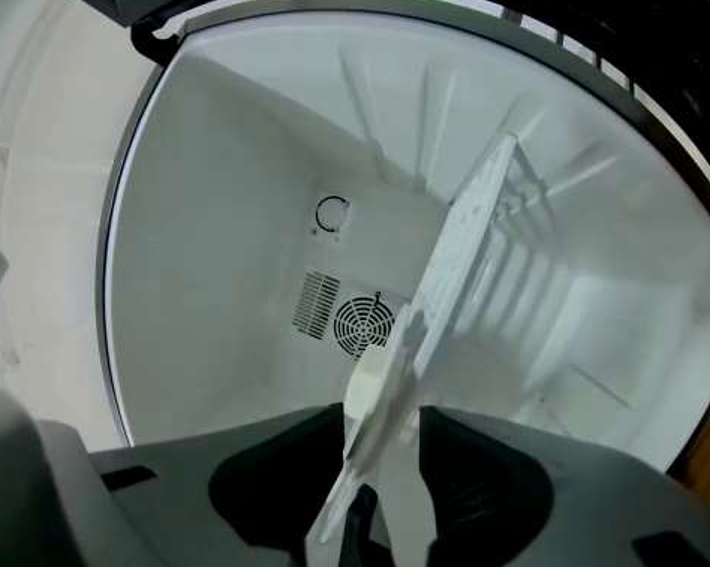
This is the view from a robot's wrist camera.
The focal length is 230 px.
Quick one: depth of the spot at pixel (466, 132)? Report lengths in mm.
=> 94 millimetres.
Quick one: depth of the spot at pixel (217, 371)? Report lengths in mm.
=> 238 millimetres.
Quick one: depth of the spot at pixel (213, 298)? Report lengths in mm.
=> 204 millimetres.
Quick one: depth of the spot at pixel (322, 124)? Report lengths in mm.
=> 150 millimetres.
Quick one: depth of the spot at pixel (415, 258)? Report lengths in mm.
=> 250 millimetres.
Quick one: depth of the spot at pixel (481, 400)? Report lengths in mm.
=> 245 millimetres.
